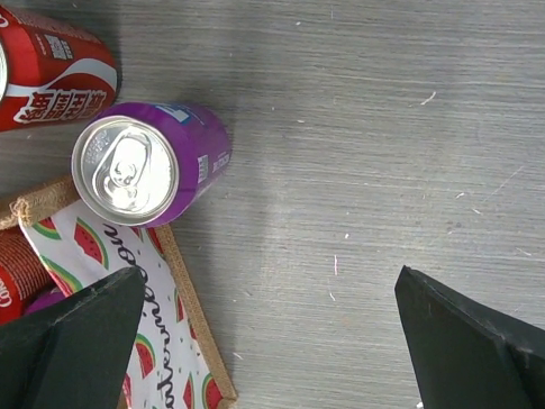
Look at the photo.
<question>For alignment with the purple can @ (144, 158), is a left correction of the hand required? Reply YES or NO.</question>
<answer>YES</answer>
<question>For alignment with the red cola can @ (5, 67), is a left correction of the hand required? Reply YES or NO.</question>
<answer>YES</answer>
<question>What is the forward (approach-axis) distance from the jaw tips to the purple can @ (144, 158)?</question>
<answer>Looking down the gripper's axis, the fingertips are behind the purple can @ (144, 158) by 0.078 m.</answer>
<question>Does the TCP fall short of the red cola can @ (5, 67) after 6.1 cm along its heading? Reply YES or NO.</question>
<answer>YES</answer>
